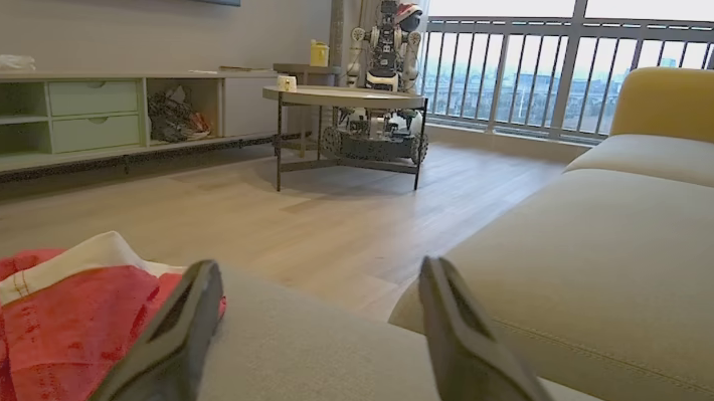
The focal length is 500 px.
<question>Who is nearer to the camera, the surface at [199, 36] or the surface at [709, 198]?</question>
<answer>surface at [709, 198]</answer>
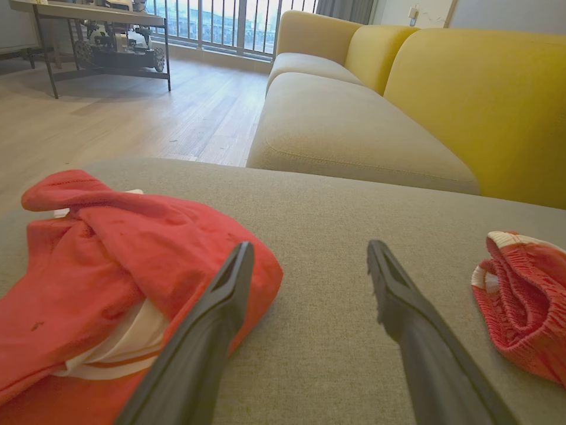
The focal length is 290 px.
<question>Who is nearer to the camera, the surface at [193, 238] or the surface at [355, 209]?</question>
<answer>surface at [193, 238]</answer>
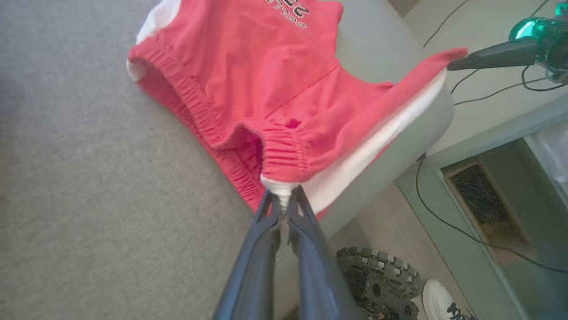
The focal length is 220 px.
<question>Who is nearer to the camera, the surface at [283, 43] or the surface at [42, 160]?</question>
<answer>surface at [42, 160]</answer>
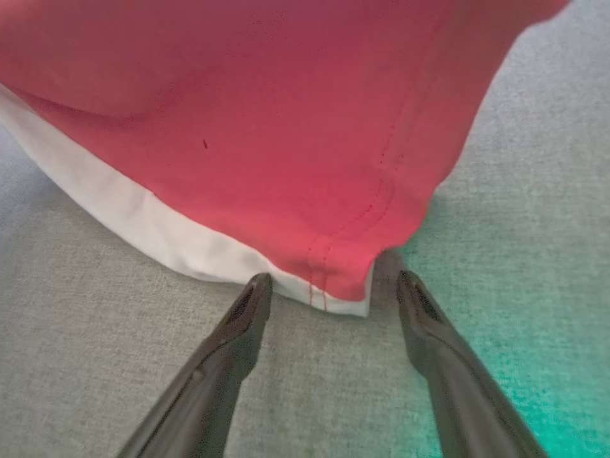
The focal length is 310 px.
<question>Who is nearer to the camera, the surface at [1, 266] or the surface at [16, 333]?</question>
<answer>surface at [16, 333]</answer>
